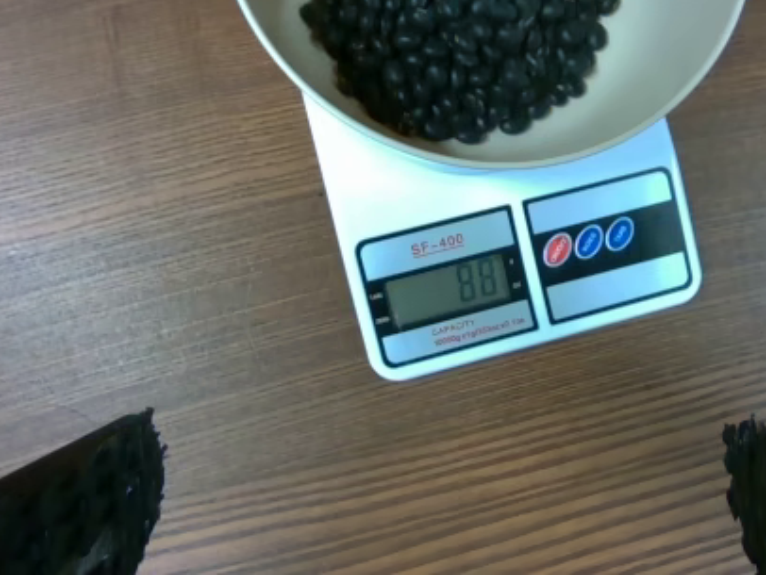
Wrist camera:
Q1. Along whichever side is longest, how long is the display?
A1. 51 millimetres

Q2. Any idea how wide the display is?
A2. 20 millimetres

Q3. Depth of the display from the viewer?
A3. 261 millimetres

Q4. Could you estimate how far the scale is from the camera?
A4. 263 millimetres

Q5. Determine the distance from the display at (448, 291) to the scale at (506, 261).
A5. 28 millimetres

